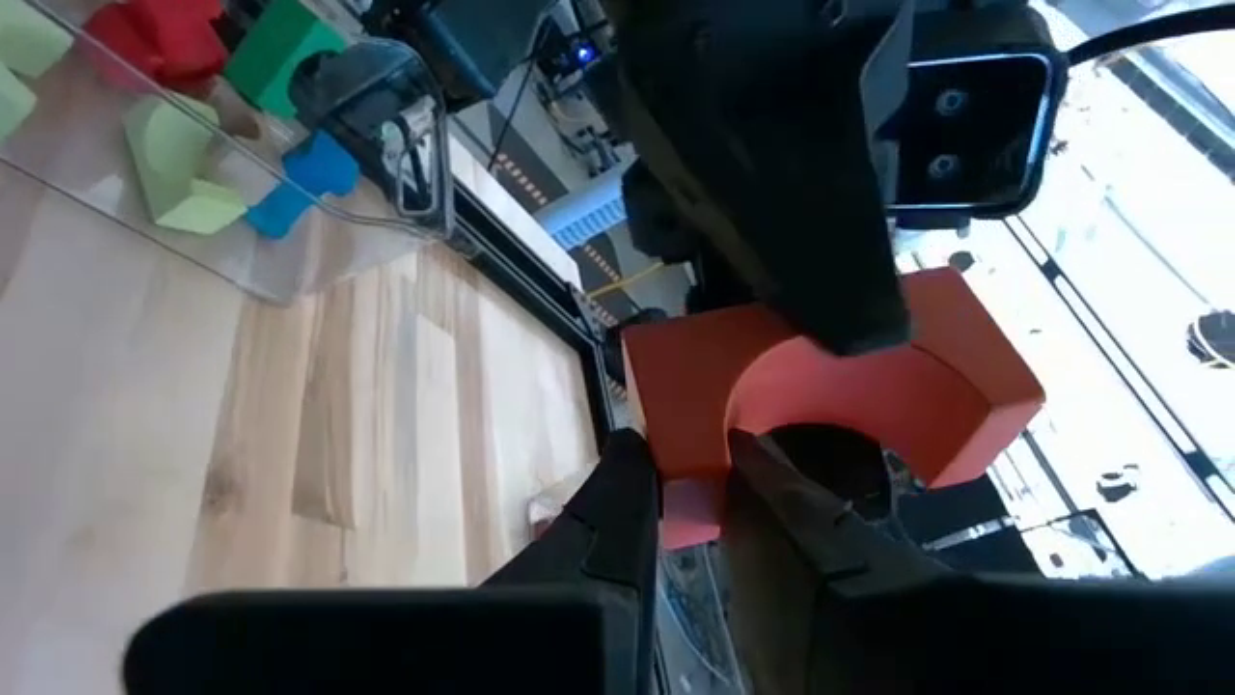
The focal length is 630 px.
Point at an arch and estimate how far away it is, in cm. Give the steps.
Location: (680, 506)
Opposite edges: (650, 439), (1021, 357)
Size in the image = √((1021 - 650)² + (439 - 357)²) = 380 px
True size ≈ 6.0 cm
Distance from the camera = focal length × true size / size in the image = 630 × 6.0 / 380 = 9.9 cm
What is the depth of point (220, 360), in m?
0.31
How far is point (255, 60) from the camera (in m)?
0.35
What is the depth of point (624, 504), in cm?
7.6
